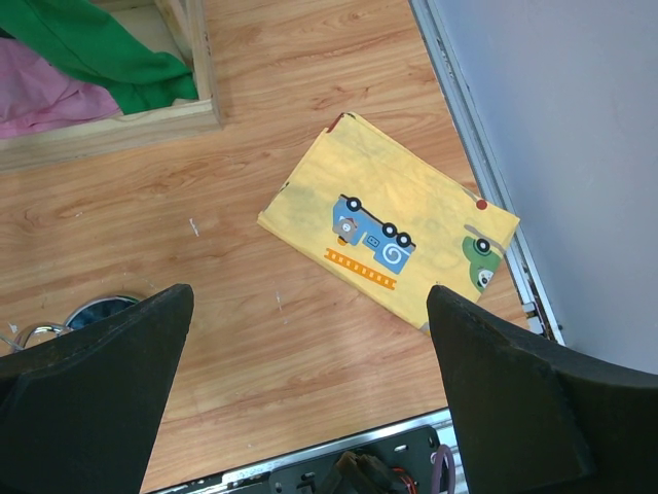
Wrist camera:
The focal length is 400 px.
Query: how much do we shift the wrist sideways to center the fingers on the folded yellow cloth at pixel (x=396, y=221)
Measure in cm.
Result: Right by 9.5 cm.
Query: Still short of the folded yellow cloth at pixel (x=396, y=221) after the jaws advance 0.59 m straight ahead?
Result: Nope.
